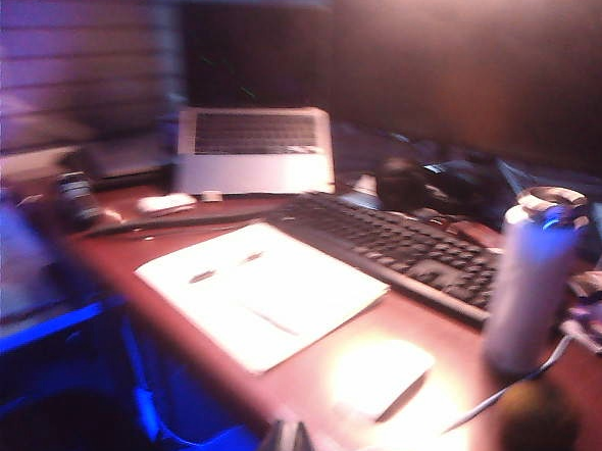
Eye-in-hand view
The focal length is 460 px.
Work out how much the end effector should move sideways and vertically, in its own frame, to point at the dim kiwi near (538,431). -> 18.3 cm to the right, 25.9 cm down
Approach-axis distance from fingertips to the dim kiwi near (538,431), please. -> Approximately 21.2 cm
